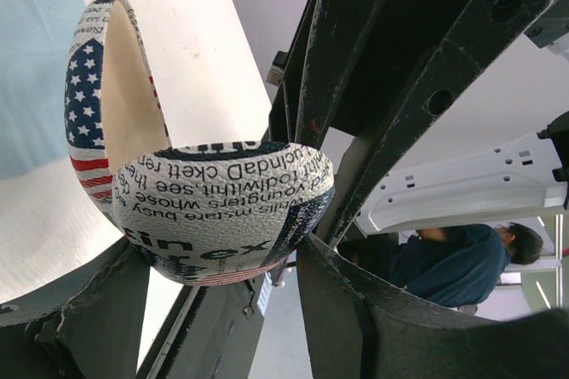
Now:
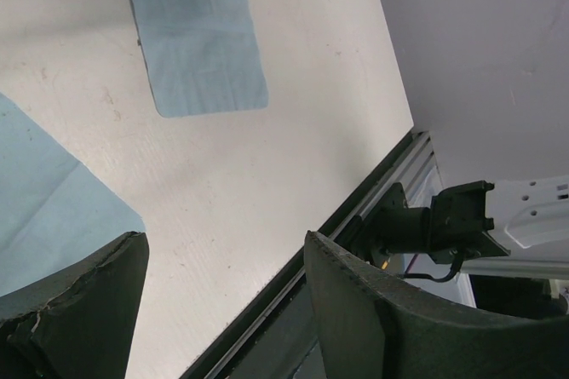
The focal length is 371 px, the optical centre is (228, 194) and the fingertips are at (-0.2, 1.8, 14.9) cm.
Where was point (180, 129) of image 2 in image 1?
[25, 187]
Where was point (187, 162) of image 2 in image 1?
[43, 225]
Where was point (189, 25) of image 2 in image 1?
[14, 49]
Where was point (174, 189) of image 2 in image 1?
[31, 265]
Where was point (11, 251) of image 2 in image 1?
out of view
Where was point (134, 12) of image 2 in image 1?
out of view
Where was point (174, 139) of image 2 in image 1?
[19, 203]
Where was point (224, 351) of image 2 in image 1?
out of view
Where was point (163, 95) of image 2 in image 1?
out of view
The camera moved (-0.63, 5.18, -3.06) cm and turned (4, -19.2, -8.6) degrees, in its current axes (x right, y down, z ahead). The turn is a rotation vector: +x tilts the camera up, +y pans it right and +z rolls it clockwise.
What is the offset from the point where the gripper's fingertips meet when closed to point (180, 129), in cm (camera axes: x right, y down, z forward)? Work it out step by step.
Match in image 1: (25, 187)
Lens distortion: small
Without the rotation = (25, 187) rotated by (-4, 19.2, 8.6) degrees = (167, 194)
Parallax in y = 194 - 129 = 65 px
Pixels from centre = 194 - 194 = 0 px
Depth = (focal length × move down - pixels from centre × move ahead) / parallax = (371 × 5.18 - 0 × (-3.06)) / 65 = (1921.78 - 0) / 65 = 1921.78 / 65 = 29.6 cm
Right of the camera = (x - centre x) × depth / focal length = (180 - 228) × 29.6 / 371 = -3.8 cm
Down from the camera = (y - centre y) × depth / focal length = (129 - 194) × 29.6 / 371 = -5.2 cm
Offset = (right, down, depth) - fingertips = (-3.8, -5.2, 29.6) - (-0.2, 1.8, 14.9) = (-3.6, -7.0, 14.7) cm
Between the fingers? no
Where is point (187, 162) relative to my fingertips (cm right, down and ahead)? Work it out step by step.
Match in image 1: (43, 225)
Lens distortion: small
Without the rotation = (43, 225) rotated by (-4, 19.2, 8.6) degrees = (175, 230)
Parallax in y = 230 - 162 = 68 px
Pixels from centre = 230 - 194 = 36 px
Depth = (focal length × move down - pixels from centre × move ahead) / parallax = (371 × 5.18 - 36 × (-3.06)) / 68 = (1921.78 - (-110.16)) / 68 = 2031.94 / 68 = 29.9 cm
Right of the camera = (x - centre x) × depth / focal length = (187 - 228) × 29.9 / 371 = -3.3 cm
Down from the camera = (y - centre y) × depth / focal length = (162 - 194) × 29.9 / 371 = -2.6 cm
Offset = (right, down, depth) - fingertips = (-3.3, -2.6, 29.9) - (-0.2, 1.8, 14.9) = (-3.1, -4.4, 15.0) cm
Between the fingers? no
